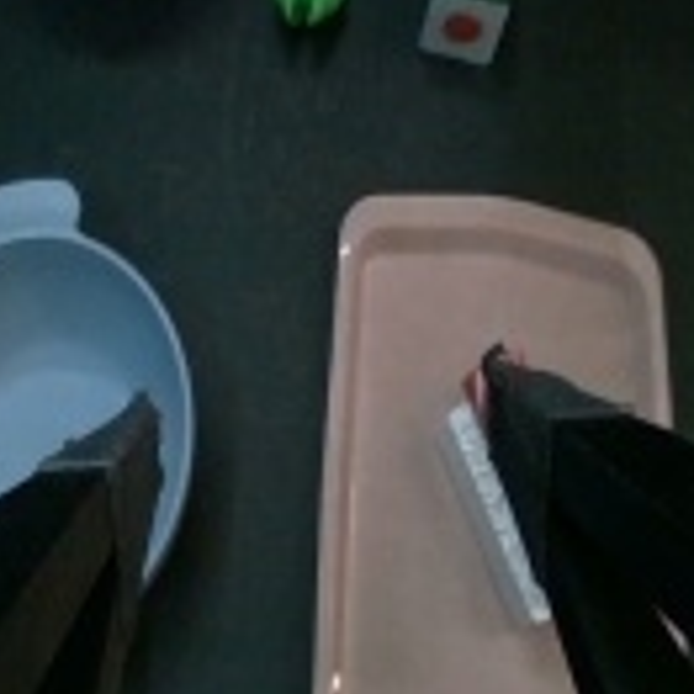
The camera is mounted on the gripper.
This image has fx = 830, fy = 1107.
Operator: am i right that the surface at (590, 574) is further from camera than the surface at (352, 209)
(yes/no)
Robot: no
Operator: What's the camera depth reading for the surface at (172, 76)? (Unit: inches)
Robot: 16.0 in
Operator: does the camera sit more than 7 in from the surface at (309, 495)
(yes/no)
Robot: yes
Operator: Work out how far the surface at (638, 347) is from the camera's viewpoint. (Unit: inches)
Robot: 15.6 in
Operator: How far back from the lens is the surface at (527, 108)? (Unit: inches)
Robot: 17.0 in
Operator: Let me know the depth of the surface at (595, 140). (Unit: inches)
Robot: 17.0 in
